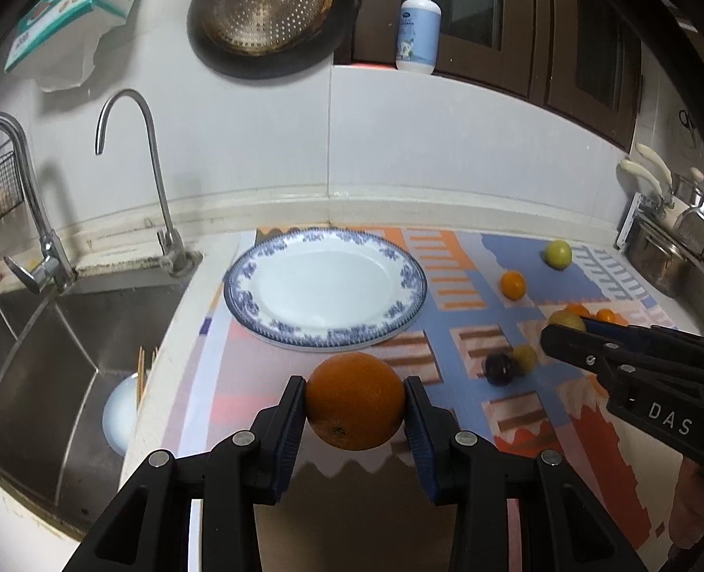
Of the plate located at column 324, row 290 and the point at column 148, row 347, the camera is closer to the plate located at column 324, row 290.
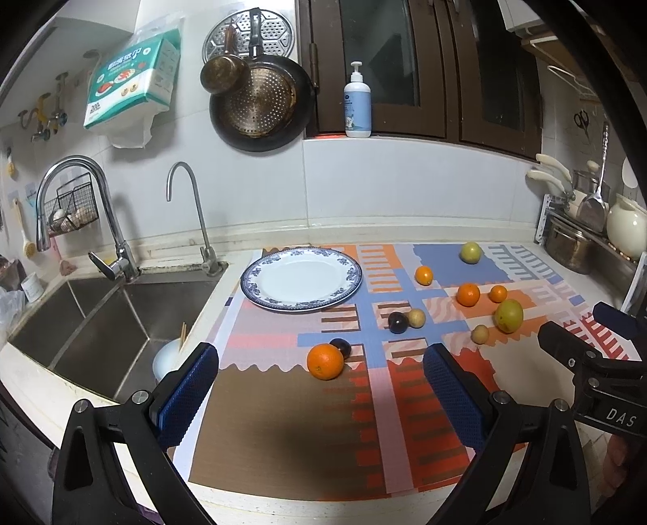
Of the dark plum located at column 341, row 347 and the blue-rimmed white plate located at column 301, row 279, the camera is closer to the dark plum.
